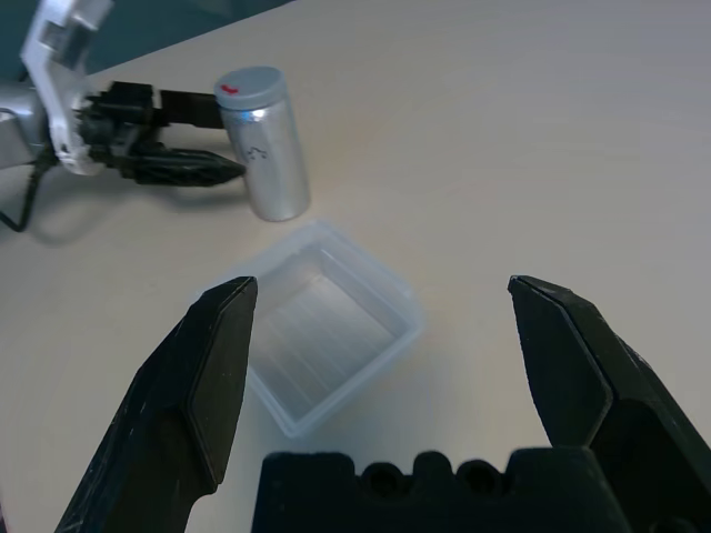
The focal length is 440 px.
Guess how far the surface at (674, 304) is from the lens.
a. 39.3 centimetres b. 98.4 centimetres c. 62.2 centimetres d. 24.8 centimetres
d
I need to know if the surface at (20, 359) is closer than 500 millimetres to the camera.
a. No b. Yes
b
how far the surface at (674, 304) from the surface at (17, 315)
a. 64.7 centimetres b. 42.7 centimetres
b
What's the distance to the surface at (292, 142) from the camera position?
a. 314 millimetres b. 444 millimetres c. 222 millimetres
a
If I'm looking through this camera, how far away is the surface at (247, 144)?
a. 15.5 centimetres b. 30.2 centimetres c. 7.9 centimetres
b
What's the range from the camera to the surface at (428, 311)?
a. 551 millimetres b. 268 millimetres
b
